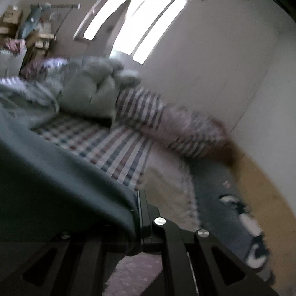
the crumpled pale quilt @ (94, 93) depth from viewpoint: 61 cm.
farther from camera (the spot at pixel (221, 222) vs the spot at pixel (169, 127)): The spot at pixel (169, 127).
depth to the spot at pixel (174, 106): 115 cm.
